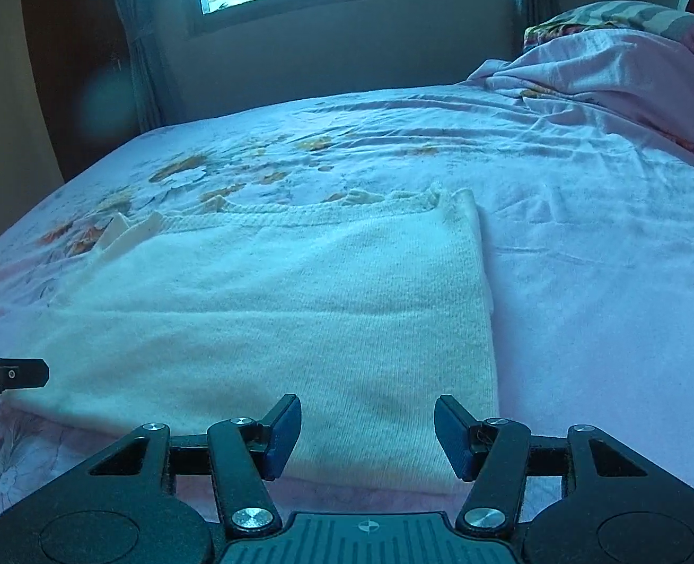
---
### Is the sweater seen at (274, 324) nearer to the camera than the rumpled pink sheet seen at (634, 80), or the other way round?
That would be the sweater.

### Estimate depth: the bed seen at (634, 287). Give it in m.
Roughly 0.228 metres.

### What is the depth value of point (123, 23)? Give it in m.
Roughly 1.479 metres.

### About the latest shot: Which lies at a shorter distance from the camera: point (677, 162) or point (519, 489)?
Point (519, 489) is the nearer one.

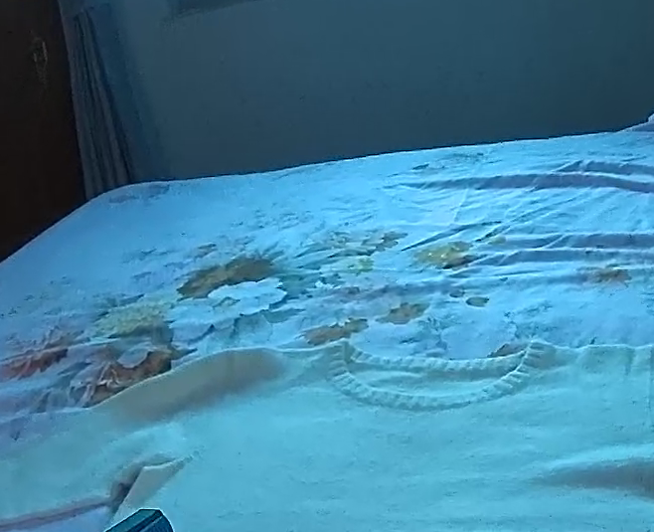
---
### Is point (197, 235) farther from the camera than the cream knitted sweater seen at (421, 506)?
Yes.

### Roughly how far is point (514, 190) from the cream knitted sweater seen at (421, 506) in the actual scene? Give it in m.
Straight line: 0.671 metres.

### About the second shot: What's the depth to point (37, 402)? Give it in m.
It's roughly 0.679 metres from the lens.

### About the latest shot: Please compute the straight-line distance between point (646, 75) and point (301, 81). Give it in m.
The distance is about 0.974 metres.

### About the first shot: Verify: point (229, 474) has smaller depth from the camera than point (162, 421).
Yes.

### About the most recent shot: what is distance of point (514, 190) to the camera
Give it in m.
1.012 metres or so.

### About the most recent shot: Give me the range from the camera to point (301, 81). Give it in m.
The depth is 2.115 metres.

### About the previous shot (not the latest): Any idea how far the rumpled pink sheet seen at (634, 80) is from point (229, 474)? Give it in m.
It comes to 0.768 metres.

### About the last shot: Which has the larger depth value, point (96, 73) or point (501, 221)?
Point (96, 73) is the more distant one.

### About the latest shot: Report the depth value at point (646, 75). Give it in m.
Somewhere near 1.863 metres.

